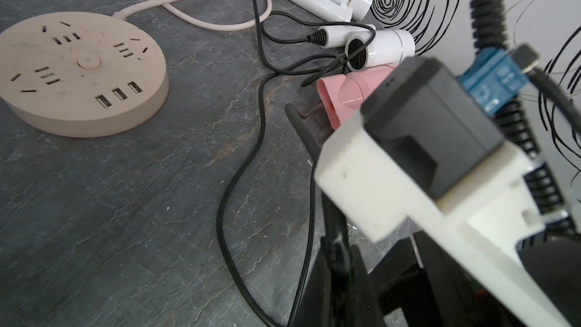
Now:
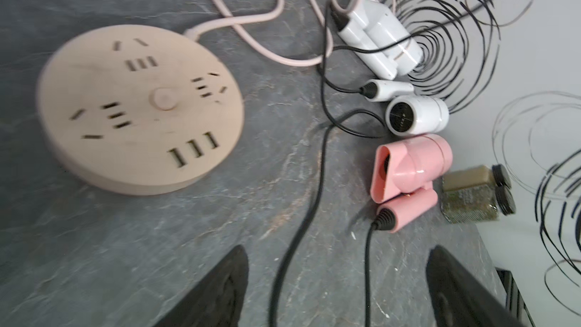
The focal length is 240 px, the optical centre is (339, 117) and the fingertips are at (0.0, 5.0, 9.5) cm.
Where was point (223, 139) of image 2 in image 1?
[146, 86]
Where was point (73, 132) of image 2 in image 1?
[12, 89]
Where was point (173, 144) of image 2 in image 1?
[99, 92]
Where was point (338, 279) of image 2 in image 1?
[292, 197]
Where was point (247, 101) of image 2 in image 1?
[183, 63]
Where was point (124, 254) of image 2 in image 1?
[79, 178]
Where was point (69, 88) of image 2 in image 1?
[7, 61]
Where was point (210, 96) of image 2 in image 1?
[132, 55]
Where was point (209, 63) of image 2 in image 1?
[130, 32]
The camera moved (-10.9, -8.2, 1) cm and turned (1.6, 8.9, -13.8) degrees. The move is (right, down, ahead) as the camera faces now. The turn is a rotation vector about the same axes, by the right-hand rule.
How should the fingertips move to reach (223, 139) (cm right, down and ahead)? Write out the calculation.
In image 1: (146, 86)
Lens distortion: small
With the camera's turn undone = (146, 86) rotated by (-1.6, -8.9, 13.8) degrees = (92, 32)
Disparity in x = 92 - 223 = -131 px
Pixels from centre = 92 - 339 = -247 px
Depth = (focal length * move right - pixels from centre * move ahead) / disparity = (240 * (-10.9) - (-247) * 1) / (-131) = (-2616 - (-247)) / (-131) = -2369 / (-131) = 18.1 cm
Right of the camera = (x - centre x) * depth / focal length = (223 - 339) * 18.1 / 240 = -8.7 cm
Down from the camera = (y - centre y) * depth / focal length = (139 - 117) * 18.1 / 240 = 1.7 cm
From the fingertips = (right, down, depth) - fingertips = (-8.7, 1.7, 18.1) - (0.0, 5.0, 9.5) = (-8.7, -3.3, 8.6) cm
Between the fingers? no
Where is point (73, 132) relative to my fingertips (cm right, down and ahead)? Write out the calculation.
In image 1: (12, 89)
Lens distortion: small
With the camera's turn undone = (12, 89) rotated by (-1.6, -8.9, 13.8) degrees = (-98, -14)
Disparity in x = -98 - 73 = -171 px
Pixels from centre = -98 - 339 = -437 px
Depth = (focal length * move right - pixels from centre * move ahead) / disparity = (240 * (-10.9) - (-437) * 1) / (-171) = (-2616 - (-437)) / (-171) = -2179 / (-171) = 12.7 cm
Right of the camera = (x - centre x) * depth / focal length = (73 - 339) * 12.7 / 240 = -14.1 cm
Down from the camera = (y - centre y) * depth / focal length = (132 - 117) * 12.7 / 240 = 0.8 cm
From the fingertips = (right, down, depth) - fingertips = (-14.1, 0.8, 12.7) - (0.0, 5.0, 9.5) = (-14.1, -4.2, 3.2) cm
Between the fingers? no
